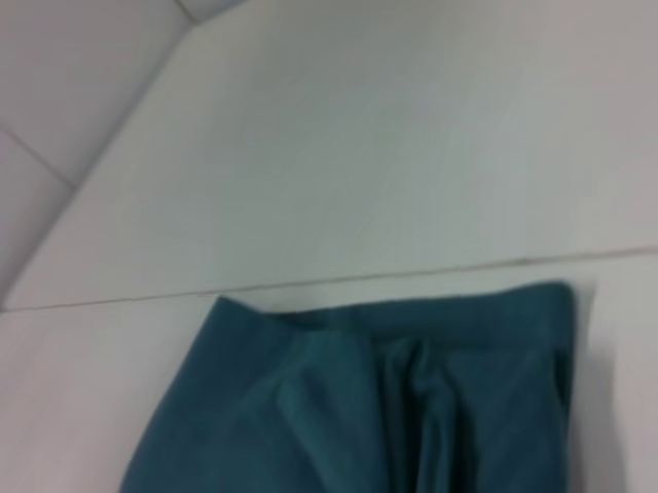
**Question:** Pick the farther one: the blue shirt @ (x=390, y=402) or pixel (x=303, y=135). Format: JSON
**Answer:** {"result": "pixel (x=303, y=135)"}

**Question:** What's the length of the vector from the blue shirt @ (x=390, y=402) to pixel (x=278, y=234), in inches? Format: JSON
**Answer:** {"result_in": 10.1}

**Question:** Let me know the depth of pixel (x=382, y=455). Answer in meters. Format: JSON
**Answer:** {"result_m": 0.315}

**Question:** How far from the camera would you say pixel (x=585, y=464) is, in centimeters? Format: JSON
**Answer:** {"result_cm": 30.2}

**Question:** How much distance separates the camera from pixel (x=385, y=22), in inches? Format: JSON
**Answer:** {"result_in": 28.0}

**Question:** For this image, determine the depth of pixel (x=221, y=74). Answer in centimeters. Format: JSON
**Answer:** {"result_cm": 88.5}

